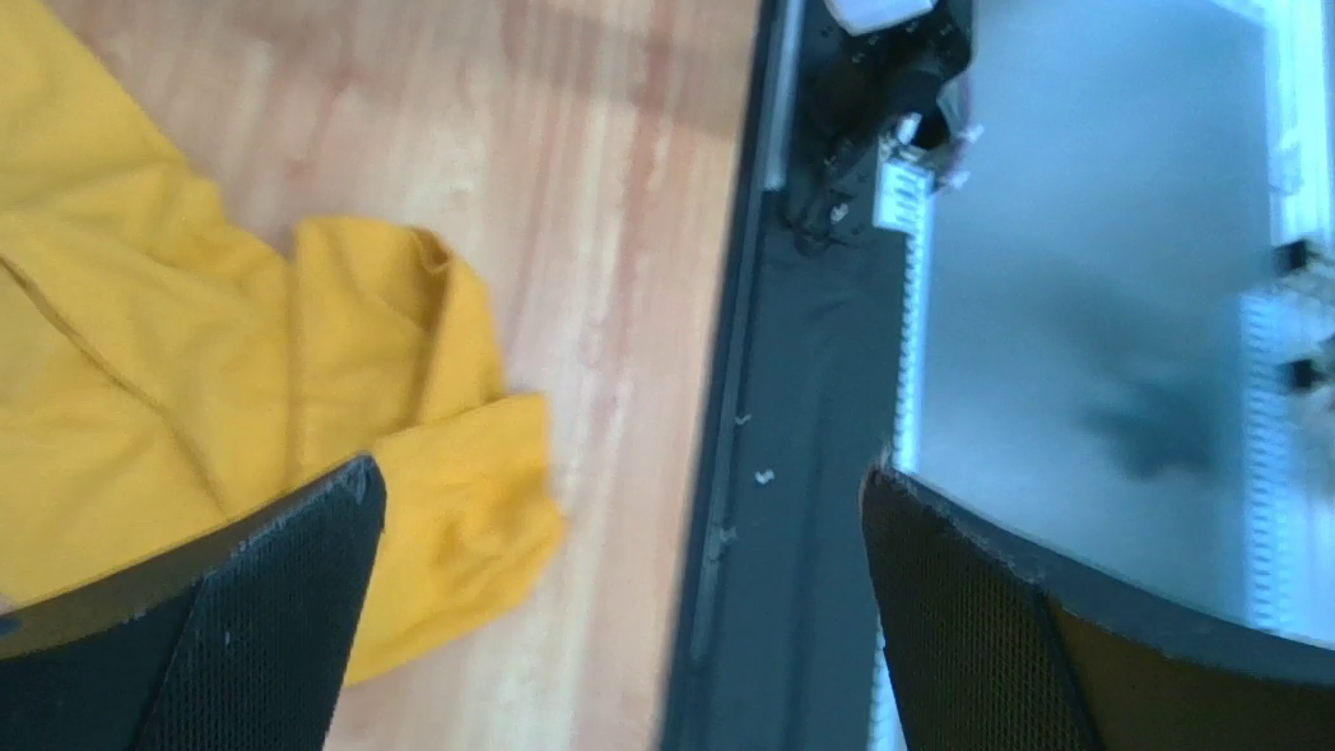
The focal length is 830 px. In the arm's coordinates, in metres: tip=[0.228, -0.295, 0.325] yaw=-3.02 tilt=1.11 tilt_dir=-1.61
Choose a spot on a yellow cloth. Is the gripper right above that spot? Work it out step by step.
Yellow cloth: pixel (85, 375)
Where the gripper would land: (438, 523)
Gap right in the image ≈ -0.176 m
Gap up in the image ≈ 0.067 m
Image right, in the arm's axes = (cos(yaw), sin(yaw)) = (cos(-3.02), sin(-3.02)) = (-0.993, -0.121)
Image up, in the arm's axes = (-sin(yaw), cos(yaw)) = (0.121, -0.993)
Move = gap right · image right + gap up · image up = -0.176 · (-0.993, -0.121) + 0.067 · (0.121, -0.993) = (0.183, -0.045) m
New position = tip + move = (0.228, -0.295) + (0.183, -0.045) = (0.411, -0.340) m
Distance to move = √(0.183² + (-0.045)²) = 0.188 m
Lined up (within 0.02 m)? 0.188 ≥ 0.02, so no
